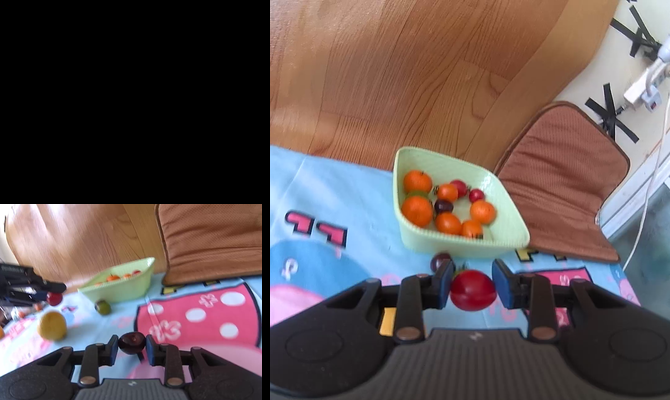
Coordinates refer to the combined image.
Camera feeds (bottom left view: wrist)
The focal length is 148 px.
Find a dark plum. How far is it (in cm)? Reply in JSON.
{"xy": [132, 342], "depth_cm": 12.8}
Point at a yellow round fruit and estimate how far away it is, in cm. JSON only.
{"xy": [52, 325], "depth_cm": 24.1}
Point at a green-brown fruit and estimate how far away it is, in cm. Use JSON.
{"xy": [102, 307], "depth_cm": 28.0}
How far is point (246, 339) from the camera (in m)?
0.12
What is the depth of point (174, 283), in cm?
28.6
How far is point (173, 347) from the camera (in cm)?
9.1
